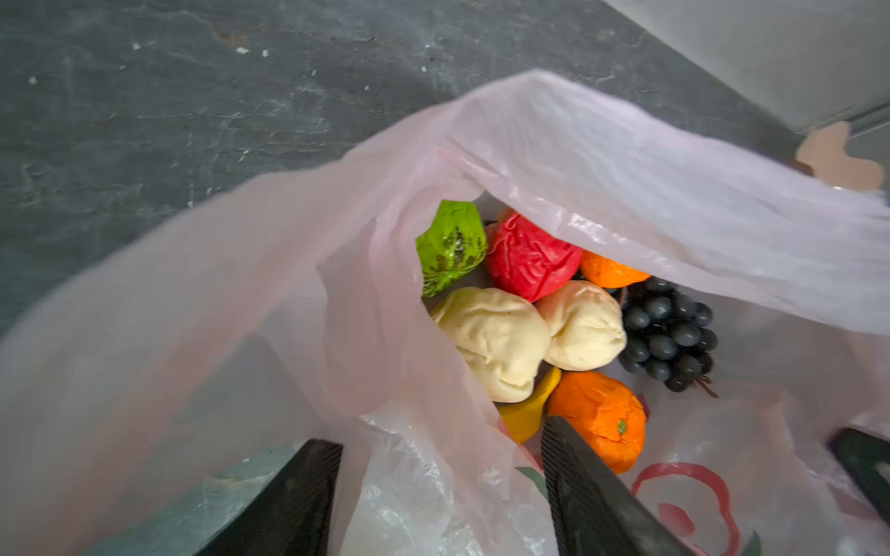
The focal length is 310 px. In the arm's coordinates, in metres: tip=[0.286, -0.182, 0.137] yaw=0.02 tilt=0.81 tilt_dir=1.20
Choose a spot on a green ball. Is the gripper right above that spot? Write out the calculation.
Green ball: at (452, 246)
Where the gripper would land: (371, 398)
Error right in the image ≈ 0.032 m
Error up in the image ≈ 0.083 m
Image right, in the arm's axes = (cos(yaw), sin(yaw)) = (cos(0.02), sin(0.02)) = (1.000, 0.020)
Image up, in the arm's axes = (-sin(yaw), cos(yaw)) = (-0.020, 1.000)
Move = error right × image right + error up × image up = 0.032 × (1.000, 0.020) + 0.083 × (-0.020, 1.000) = (0.030, 0.084) m
Target = tip + move = (0.286, -0.182) + (0.030, 0.084) = (0.316, -0.098) m
Distance to move = √(0.030² + 0.084²) = 0.089 m
Lined up (within 0.02 m)? 0.089 ≥ 0.02, so no
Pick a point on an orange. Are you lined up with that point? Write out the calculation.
Orange: at (598, 404)
Where the gripper would land: (371, 398)
Error right in the image ≈ 0.146 m
Error up in the image ≈ -0.005 m
Image right, in the arm's axes = (cos(yaw), sin(yaw)) = (cos(0.02), sin(0.02)) = (1.000, 0.020)
Image up, in the arm's axes = (-sin(yaw), cos(yaw)) = (-0.020, 1.000)
Move = error right × image right + error up × image up = 0.146 × (1.000, 0.020) + (-0.005) × (-0.020, 1.000) = (0.146, -0.002) m
Target = tip + move = (0.286, -0.182) + (0.146, -0.002) = (0.432, -0.184) m
Distance to move = √(0.146² + (-0.002)²) = 0.146 m
Lined up (within 0.02 m)? 0.146 ≥ 0.02, so no
